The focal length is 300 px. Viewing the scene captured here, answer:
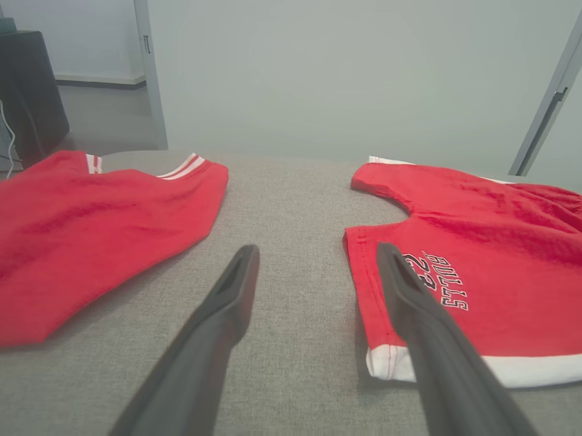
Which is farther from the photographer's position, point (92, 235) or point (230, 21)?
point (230, 21)

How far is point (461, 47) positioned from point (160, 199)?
2.308ft

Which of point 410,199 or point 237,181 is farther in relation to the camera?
point 237,181

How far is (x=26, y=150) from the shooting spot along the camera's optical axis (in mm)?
1199

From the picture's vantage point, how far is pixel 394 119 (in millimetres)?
714

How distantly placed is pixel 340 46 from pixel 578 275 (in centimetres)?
58.9

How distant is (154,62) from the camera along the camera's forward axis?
67.9 cm

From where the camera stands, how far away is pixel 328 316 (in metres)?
0.225

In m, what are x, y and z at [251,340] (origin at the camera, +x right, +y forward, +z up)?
(-0.027, 0.210, -0.084)

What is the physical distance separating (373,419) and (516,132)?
0.847 m

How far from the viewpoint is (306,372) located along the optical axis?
19.5 cm

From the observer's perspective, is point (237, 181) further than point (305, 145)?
No

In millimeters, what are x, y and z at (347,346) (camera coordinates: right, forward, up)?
(39, 207, -89)

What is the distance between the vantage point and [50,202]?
23.6 centimetres

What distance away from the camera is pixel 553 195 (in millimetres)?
332

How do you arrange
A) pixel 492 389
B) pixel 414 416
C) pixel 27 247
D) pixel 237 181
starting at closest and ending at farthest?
1. pixel 492 389
2. pixel 414 416
3. pixel 27 247
4. pixel 237 181

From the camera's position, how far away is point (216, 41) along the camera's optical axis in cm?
63.4

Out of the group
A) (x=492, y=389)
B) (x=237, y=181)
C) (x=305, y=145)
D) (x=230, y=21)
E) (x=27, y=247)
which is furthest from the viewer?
(x=305, y=145)

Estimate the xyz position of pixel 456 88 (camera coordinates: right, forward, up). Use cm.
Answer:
(39.1, 66.8, 30.9)

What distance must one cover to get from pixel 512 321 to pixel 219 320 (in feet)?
0.801

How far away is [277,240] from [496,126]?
29.02 inches

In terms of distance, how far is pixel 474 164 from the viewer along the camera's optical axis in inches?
30.50

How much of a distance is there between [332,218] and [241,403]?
0.193 m
